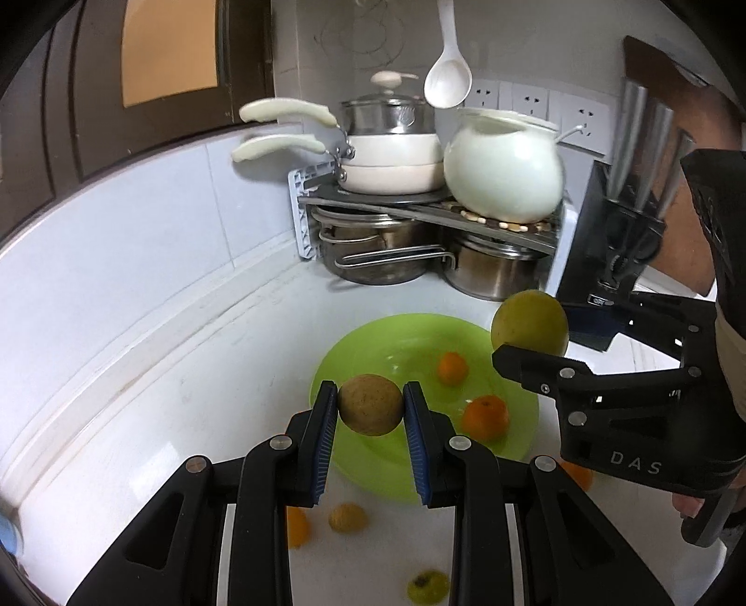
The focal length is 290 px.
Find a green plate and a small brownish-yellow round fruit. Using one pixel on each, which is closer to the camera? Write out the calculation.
Green plate: at (402, 348), depth ≈ 31.9 cm
Small brownish-yellow round fruit: at (371, 404), depth ≈ 10.6 cm
Compare the depths: 10.6 < 31.9
Closer to the camera: small brownish-yellow round fruit
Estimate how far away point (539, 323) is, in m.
0.129
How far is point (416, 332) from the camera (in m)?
0.329
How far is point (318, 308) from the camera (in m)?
0.395
